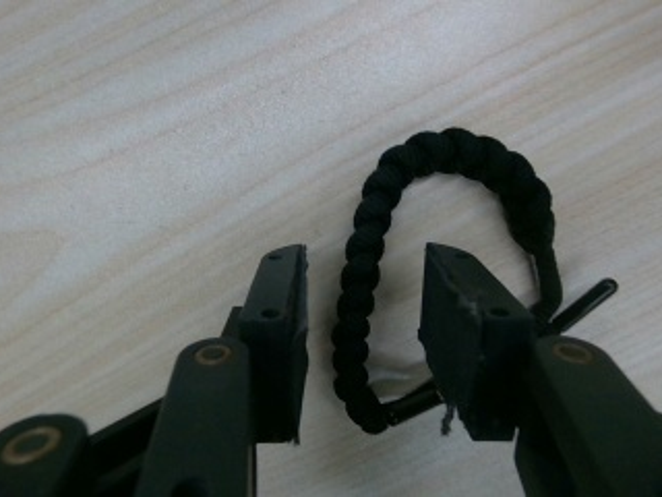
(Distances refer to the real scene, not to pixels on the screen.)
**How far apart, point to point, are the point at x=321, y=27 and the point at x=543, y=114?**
Approx. 62 millimeters.

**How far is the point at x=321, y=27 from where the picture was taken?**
Approx. 115 millimeters.

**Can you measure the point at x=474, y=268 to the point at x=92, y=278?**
Approx. 95 millimeters.

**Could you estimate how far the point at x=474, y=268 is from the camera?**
Approx. 85 millimeters.

